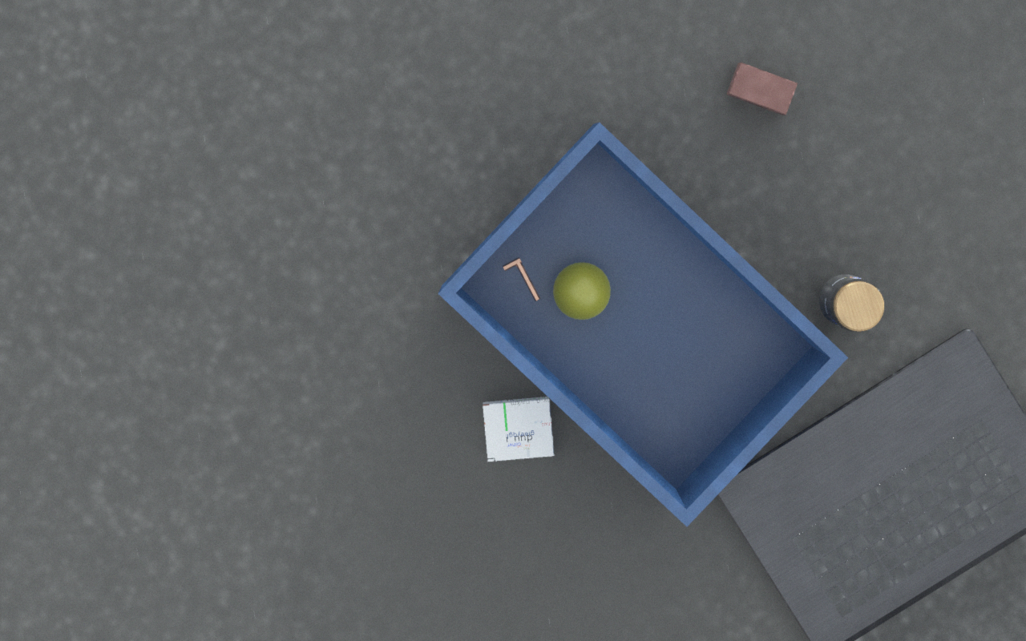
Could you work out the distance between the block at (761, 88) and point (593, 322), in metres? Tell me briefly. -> Around 0.34 meters, point to point.
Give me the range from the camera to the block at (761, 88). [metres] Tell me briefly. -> About 2.91 meters.
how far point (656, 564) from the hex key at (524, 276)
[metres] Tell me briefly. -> 0.38 meters or so.
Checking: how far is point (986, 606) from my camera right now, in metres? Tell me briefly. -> About 2.91 meters from the camera.
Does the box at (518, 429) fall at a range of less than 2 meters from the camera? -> No.
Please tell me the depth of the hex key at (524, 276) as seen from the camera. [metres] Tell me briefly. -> 2.95 meters, roughly.
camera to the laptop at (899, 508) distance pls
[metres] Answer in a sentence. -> Its depth is about 2.97 meters.
